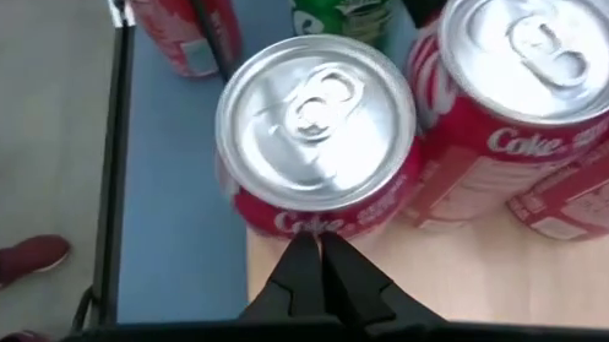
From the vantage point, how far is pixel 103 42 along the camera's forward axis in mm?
1285

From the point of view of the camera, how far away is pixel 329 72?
0.118m

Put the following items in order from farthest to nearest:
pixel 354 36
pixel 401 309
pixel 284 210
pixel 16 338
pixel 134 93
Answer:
pixel 16 338, pixel 134 93, pixel 354 36, pixel 284 210, pixel 401 309

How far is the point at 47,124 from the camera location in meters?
1.188

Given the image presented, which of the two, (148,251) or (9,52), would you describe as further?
(9,52)

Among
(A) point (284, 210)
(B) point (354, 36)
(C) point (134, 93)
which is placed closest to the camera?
(A) point (284, 210)

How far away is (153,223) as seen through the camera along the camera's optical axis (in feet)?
0.885

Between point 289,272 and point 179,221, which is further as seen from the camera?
point 179,221

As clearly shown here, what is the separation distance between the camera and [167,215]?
0.271 m

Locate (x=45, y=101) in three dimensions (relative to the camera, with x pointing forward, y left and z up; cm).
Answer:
(121.8, 82.4, 22.3)

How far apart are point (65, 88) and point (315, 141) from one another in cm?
137.9

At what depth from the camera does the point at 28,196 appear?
1.107 meters

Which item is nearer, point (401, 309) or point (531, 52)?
point (401, 309)

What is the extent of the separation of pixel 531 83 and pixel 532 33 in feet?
0.051

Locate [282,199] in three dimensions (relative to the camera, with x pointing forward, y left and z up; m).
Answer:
(0.108, 0.006, -0.008)

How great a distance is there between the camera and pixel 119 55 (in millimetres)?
321

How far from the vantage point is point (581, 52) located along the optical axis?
0.114m

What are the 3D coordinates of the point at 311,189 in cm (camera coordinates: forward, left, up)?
(10.9, -0.2, -0.5)

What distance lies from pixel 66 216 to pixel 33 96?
441 millimetres

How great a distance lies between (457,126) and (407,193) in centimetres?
2.5

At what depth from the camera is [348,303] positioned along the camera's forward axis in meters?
0.071

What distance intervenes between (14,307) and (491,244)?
48.04 inches

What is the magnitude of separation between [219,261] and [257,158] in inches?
6.52
